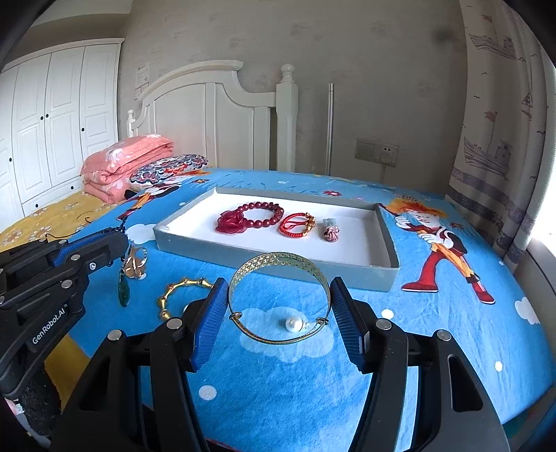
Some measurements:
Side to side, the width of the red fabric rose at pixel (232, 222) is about 4.2 centimetres.
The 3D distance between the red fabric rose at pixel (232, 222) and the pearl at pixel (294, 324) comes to 17.4 centimetres.
